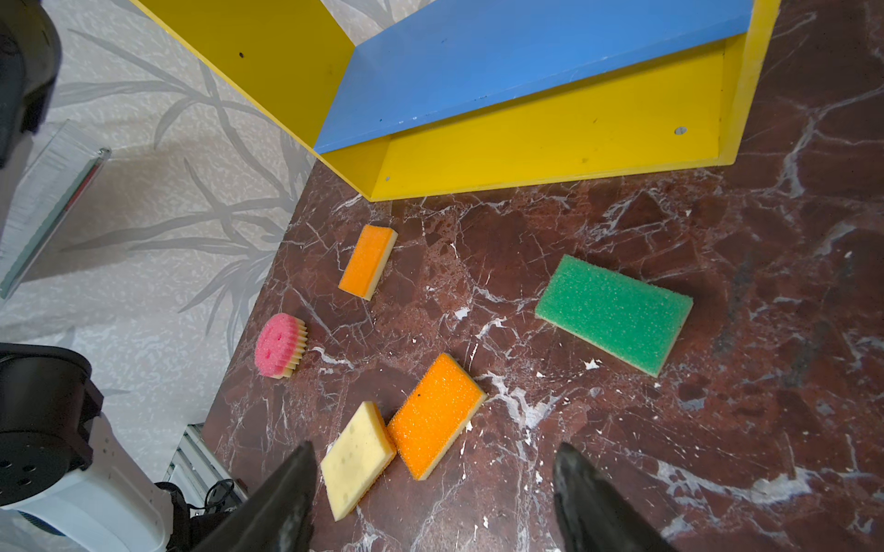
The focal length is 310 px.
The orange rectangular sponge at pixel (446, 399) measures 7.3 centimeters across.
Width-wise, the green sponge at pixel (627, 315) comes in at 6.7 centimeters.
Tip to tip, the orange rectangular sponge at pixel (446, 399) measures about 11.7 centimeters.
